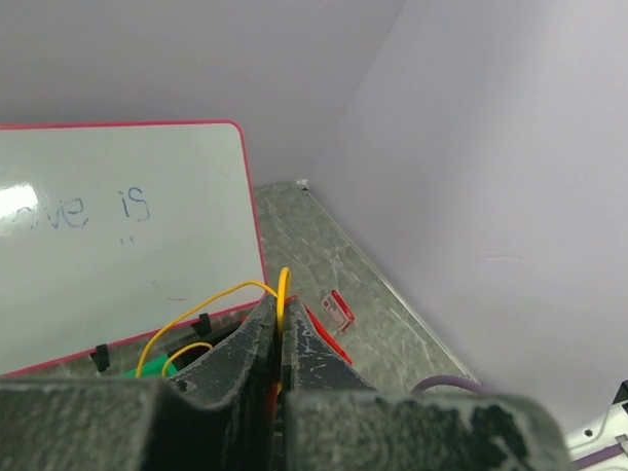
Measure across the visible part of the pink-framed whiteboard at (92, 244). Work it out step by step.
Physical size ≈ 29.3 cm
Edges: (73, 124), (109, 344)
Size in pixels = √((109 − 73)² + (344 − 124)²) = 223 px
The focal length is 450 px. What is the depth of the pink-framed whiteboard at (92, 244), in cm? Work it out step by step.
Depth = focal length × physical size ÷ size in pixels = 450 × 29.3 ÷ 223 = 59.1 cm
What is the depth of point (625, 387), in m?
0.366
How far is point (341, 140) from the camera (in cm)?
103.5
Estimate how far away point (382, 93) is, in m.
0.931
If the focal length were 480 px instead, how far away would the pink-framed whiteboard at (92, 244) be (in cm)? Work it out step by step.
Depth = focal length × physical size ÷ size in pixels = 480 × 29.3 ÷ 223 = 63.1 cm
